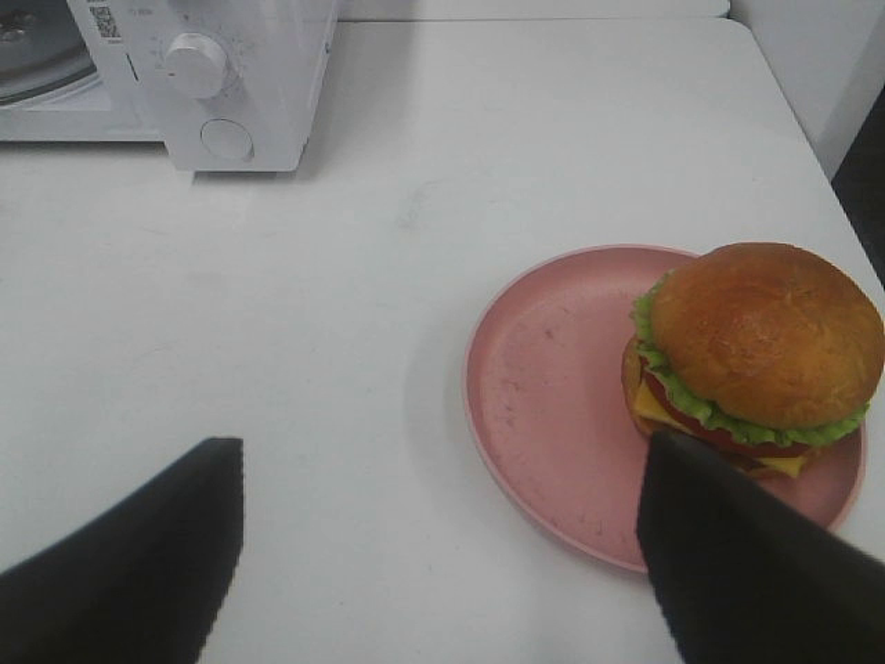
Is the gripper going to be short of the pink dish at <553, 401> even after moving 52 centimetres in the direction it points? Return a boolean.

False

hmm, the pink dish at <553, 401>... left of my hand or right?

Right

what sideways move puts the gripper in line with the burger at <759, 357> (centimetres)?

Right 13.9 centimetres

